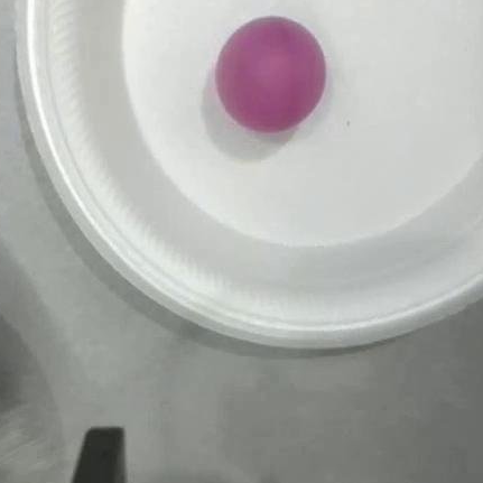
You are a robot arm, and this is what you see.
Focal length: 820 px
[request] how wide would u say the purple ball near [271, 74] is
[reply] around 3.8 cm
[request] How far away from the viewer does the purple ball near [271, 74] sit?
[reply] around 27.8 cm
